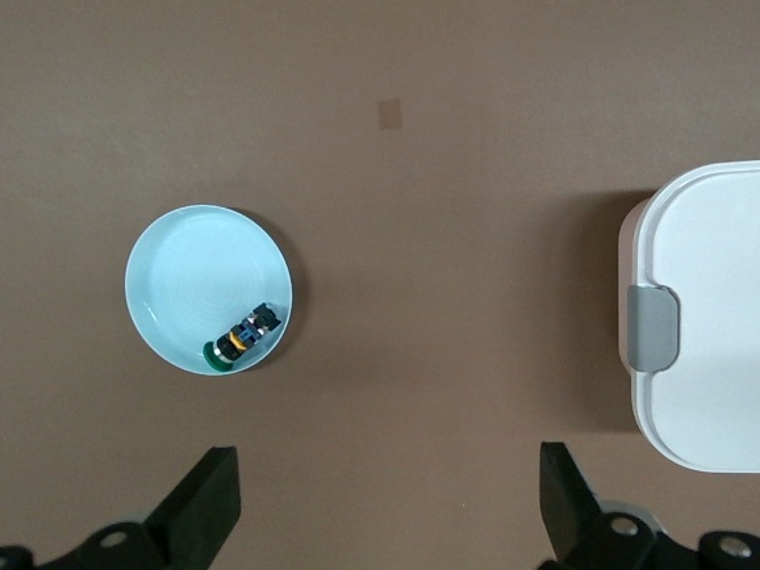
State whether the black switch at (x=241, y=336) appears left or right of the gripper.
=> That's left.
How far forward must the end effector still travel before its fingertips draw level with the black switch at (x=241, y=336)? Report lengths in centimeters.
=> 35.5 centimeters in the pointing direction.
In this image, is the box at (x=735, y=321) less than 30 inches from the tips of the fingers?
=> Yes.
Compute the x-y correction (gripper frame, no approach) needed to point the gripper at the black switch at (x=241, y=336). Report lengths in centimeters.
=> Move the gripper 17.9 centimeters to the left and 4.8 centimeters down.
